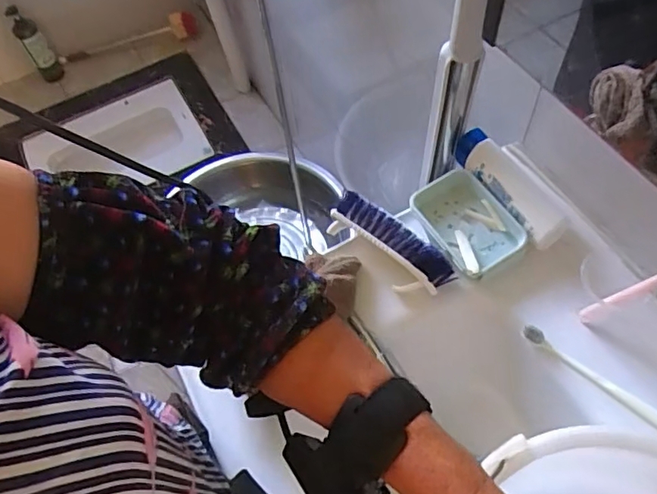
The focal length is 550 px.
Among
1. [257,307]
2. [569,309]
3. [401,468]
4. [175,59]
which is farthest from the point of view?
[175,59]

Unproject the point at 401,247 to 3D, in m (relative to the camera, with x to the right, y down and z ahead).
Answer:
(0.078, 0.000, 0.586)

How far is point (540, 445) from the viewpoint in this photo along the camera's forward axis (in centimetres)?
42.3

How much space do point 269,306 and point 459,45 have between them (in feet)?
1.146

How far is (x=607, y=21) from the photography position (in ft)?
5.263

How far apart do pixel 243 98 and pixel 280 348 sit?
168.3 centimetres

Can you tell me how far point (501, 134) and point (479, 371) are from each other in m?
0.288

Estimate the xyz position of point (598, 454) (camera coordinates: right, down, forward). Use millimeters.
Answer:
(215, 166, 435)

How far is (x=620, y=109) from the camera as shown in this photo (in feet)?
2.121

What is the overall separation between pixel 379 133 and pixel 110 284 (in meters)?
1.482

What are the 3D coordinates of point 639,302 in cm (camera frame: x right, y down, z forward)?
(31.2, 5.6, 54.9)

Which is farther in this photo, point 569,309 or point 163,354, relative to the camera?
point 569,309

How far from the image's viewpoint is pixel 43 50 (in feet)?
6.128

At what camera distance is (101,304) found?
25.6 cm

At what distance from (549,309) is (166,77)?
1.646 metres

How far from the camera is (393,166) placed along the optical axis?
161.2cm

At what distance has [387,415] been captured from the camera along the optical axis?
27.9 cm

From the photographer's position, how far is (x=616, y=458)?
0.433 metres

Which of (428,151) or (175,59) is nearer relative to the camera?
(428,151)

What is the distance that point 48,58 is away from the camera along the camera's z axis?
189.1cm

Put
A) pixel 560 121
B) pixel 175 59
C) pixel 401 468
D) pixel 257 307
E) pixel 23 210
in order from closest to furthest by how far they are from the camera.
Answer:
pixel 23 210, pixel 401 468, pixel 257 307, pixel 560 121, pixel 175 59

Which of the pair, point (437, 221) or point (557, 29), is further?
point (557, 29)

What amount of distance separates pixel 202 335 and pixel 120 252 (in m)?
0.076
